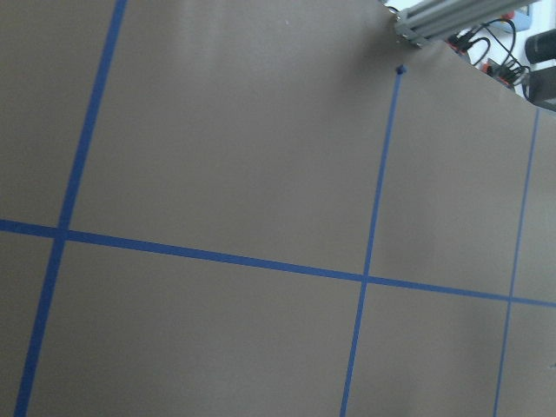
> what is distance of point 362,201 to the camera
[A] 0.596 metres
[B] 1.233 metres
A
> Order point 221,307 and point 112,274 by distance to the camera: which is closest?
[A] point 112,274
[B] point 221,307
A
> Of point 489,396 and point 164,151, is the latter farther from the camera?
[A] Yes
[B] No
B
